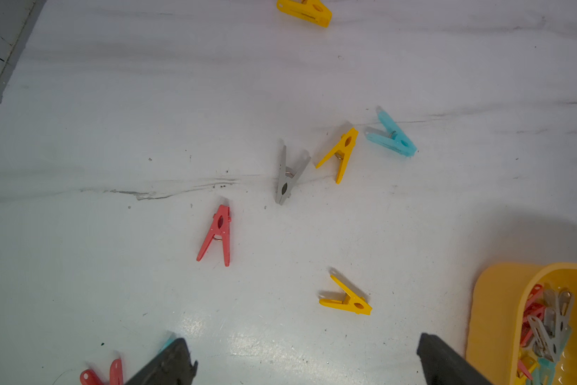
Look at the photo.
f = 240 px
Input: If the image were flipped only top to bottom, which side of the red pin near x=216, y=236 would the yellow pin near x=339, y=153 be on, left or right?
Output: right
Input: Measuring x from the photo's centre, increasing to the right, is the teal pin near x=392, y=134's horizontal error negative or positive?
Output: positive
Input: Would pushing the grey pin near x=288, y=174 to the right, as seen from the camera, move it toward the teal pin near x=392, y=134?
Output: yes
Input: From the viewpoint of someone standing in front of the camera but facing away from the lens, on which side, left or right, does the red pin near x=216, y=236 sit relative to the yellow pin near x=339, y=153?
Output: left
